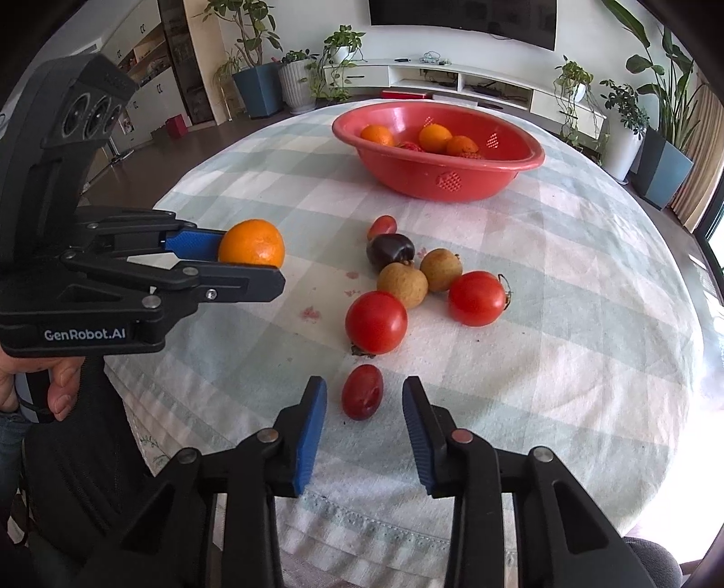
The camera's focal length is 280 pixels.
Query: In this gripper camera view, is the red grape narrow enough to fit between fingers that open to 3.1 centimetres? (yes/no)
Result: Yes
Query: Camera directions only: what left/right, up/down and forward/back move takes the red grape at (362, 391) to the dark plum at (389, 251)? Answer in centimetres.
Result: 1.6 to the right, 7.3 up and 4.0 forward
